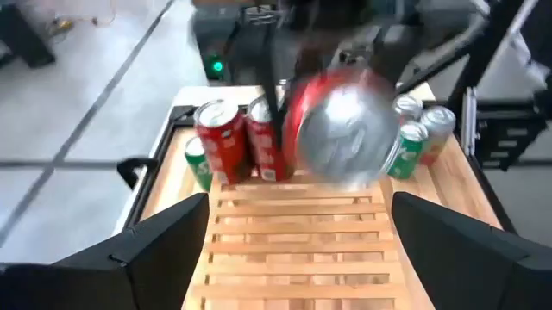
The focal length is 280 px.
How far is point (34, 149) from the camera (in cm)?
201.6
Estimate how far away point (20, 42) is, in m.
2.61
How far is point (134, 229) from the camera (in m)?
0.07
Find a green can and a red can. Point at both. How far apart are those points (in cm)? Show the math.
Green can: at (415, 134), depth: about 53.5 cm
Red can: at (219, 121), depth: about 34.4 cm
Difference in the image plane: about 33.6 cm
Depth difference = 53.5 - 34.4 = 19.1 cm
Distance = sqrt(difference in the image plane^2 + depth difference^2) = sqrt(33.6^2 + 19.1^2) = 38.6 cm
